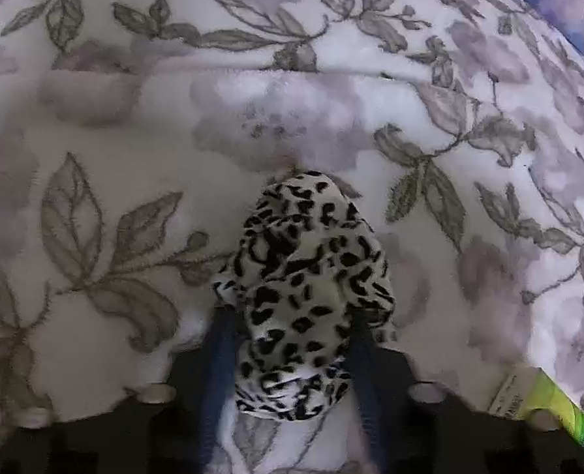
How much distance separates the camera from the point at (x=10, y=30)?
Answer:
about 14.4cm
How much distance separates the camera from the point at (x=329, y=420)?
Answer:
about 14.3cm
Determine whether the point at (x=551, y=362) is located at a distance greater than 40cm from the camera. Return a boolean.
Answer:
false
